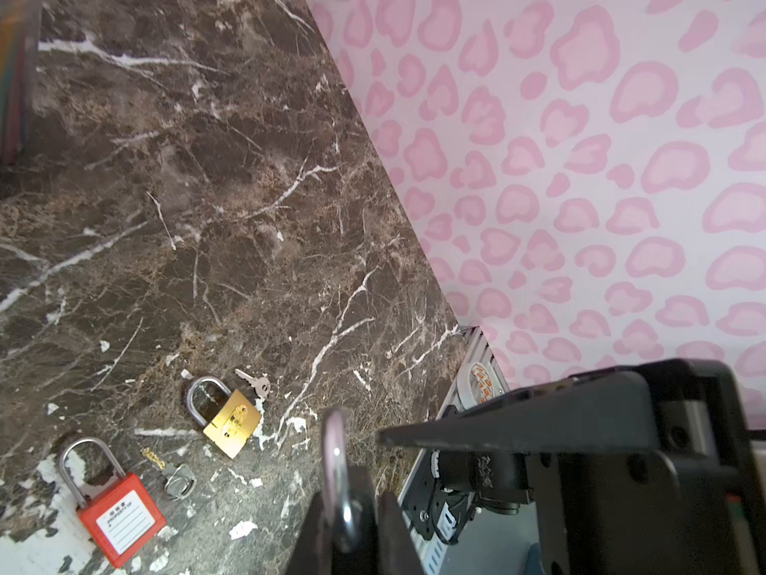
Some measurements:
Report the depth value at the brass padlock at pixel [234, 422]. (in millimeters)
Roughly 328 mm
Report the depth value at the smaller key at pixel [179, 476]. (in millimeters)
Roughly 301 mm
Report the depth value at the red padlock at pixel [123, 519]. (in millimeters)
Roughly 253 mm
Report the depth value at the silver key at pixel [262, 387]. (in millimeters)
Roughly 373 mm
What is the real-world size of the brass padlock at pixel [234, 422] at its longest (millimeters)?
Roughly 71 mm
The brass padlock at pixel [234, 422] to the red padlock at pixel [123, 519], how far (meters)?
Roughly 0.103 m
